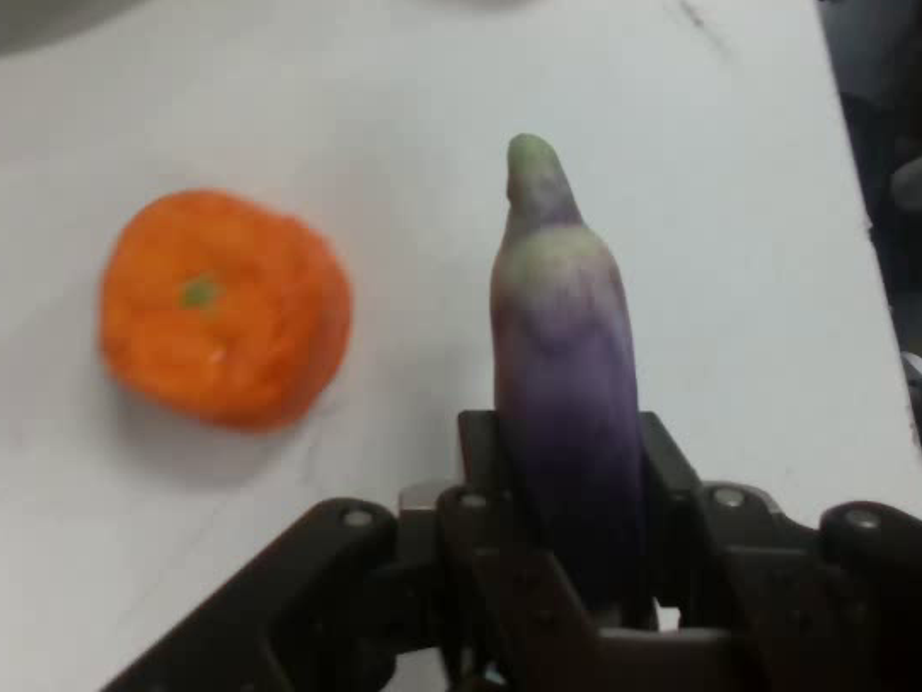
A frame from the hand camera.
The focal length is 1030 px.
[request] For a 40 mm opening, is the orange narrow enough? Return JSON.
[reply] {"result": false}
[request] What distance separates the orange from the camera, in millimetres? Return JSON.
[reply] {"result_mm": 235}
